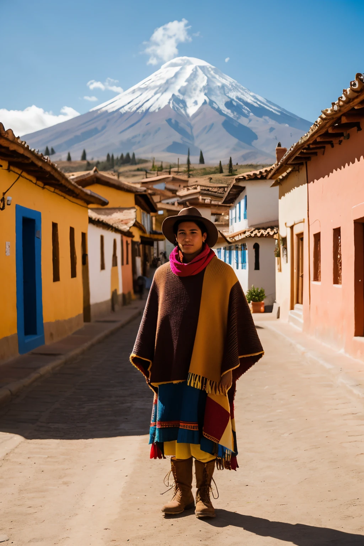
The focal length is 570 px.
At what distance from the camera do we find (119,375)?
934 centimetres

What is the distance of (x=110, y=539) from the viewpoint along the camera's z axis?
3.37 metres

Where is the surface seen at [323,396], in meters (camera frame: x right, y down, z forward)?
(1.80, 1.58, 7.27)

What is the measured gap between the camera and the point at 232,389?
12.5ft

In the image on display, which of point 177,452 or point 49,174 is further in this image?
point 49,174

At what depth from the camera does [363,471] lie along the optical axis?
14.8ft

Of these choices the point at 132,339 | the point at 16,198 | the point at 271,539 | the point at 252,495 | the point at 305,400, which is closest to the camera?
the point at 271,539

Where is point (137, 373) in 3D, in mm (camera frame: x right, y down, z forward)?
(-759, 1689, 9609)

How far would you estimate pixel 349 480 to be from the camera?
14.2 ft

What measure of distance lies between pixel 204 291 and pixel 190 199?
2062 inches

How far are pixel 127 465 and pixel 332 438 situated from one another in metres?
2.01

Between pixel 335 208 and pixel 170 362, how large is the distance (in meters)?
7.77

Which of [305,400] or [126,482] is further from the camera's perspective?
[305,400]

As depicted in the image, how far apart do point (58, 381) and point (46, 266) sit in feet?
13.7

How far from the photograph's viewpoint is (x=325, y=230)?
38.1ft

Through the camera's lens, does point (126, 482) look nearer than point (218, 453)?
No

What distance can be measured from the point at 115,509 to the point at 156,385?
3.04 ft

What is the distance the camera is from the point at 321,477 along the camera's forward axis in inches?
175

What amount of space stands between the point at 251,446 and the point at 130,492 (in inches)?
61.6

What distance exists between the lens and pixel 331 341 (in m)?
11.0

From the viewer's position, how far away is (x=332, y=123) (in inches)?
362

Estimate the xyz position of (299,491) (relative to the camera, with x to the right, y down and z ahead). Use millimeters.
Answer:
(861, 1601, 4172)

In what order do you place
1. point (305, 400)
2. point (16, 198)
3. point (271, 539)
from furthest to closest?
point (16, 198) → point (305, 400) → point (271, 539)
